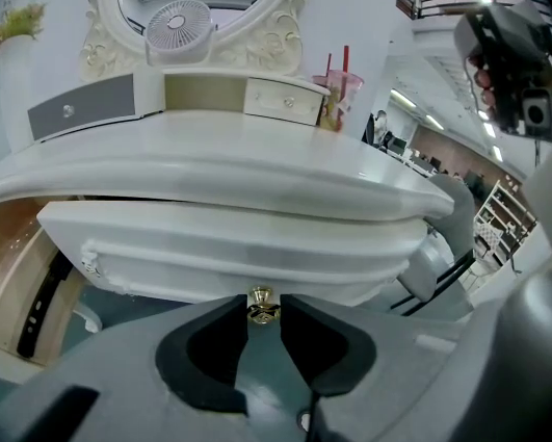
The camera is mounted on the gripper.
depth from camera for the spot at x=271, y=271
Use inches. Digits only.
4.0

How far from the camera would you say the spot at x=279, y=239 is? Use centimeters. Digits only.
9.5

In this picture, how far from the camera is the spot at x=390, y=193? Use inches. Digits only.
4.3

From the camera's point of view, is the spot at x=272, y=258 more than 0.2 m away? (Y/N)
N

